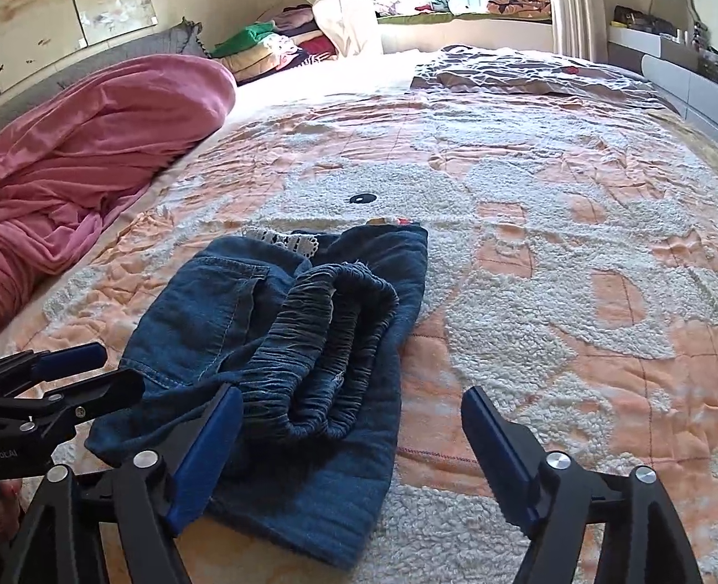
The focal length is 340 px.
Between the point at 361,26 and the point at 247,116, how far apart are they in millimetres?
1828

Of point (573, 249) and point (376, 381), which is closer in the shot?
point (376, 381)

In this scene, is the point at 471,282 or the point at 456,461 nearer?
the point at 456,461

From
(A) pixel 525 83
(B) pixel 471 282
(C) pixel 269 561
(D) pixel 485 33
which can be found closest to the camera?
(C) pixel 269 561

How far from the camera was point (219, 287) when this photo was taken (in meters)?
0.21

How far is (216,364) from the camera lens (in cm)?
17.2

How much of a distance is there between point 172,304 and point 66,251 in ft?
1.69

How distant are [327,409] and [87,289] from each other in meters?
0.43

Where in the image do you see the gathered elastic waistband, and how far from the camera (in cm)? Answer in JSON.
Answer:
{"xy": [333, 337], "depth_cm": 17.3}

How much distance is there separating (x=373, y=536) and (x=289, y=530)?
0.139 feet

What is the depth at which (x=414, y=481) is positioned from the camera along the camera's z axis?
0.15 metres

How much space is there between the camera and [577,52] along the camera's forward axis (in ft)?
5.32

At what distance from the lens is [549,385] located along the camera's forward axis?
0.17 m

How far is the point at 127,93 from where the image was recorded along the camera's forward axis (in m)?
0.55

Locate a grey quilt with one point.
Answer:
[538,77]

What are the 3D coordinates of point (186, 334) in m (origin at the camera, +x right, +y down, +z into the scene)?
(-0.106, 0.026, 0.189)

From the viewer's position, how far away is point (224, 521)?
0.461 feet

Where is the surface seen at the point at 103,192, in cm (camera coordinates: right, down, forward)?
(-56.6, -22.7, 57.4)

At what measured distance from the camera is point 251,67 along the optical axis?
170.1 centimetres

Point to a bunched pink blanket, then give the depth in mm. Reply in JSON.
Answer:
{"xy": [78, 149], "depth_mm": 503}
